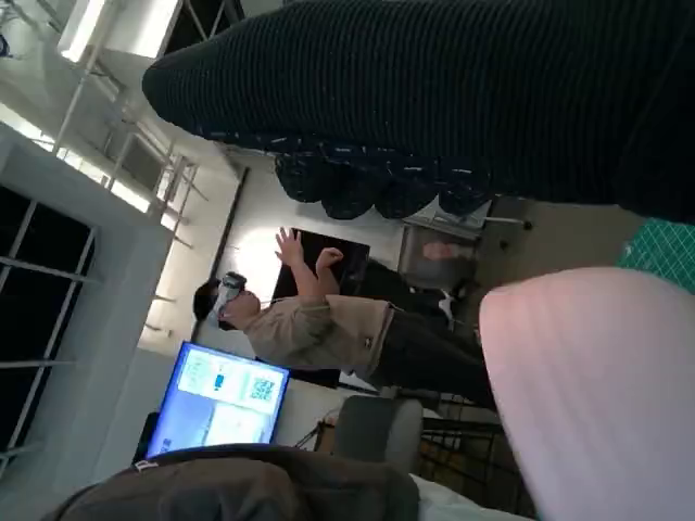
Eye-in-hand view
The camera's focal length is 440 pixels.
Query: Where along the depth axis is the point at (354, 309), counting from the camera (cm)? Digits only.
Result: 157.1
Query: Report the depth value at the seated person at (316, 320). Use cm. Digits only.
Result: 148.4
Query: Distance of the point at (599, 66) relative to the point at (354, 309) (cm)? Digits only.
Result: 152.5
Query: If I'm looking through this camera, how far away is the glove at (457, 98) (cm)? Digits only.
Result: 7.0
Query: How far from the camera would you say the point at (382, 119) is (cm)? Digits only.
Result: 7.5
